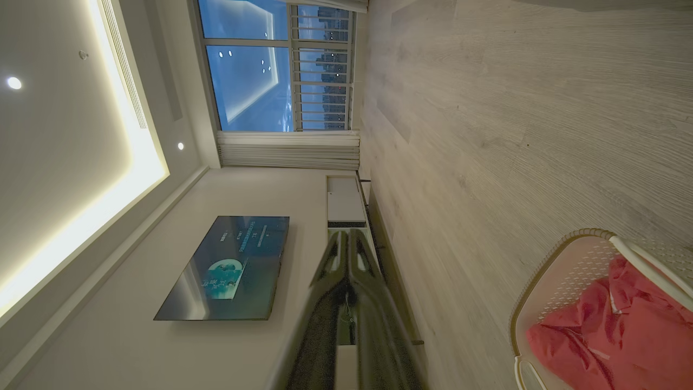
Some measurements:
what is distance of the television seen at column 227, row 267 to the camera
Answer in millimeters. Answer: Depth: 2136 mm.
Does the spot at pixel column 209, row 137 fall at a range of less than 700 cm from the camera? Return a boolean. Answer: True
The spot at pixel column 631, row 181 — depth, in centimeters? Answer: Approximately 44 cm.
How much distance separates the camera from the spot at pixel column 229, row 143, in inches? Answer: It's 159 in away.
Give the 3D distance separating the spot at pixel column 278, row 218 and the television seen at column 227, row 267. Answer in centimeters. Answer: Straight line: 77 cm.
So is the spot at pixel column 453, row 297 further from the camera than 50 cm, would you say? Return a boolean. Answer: True
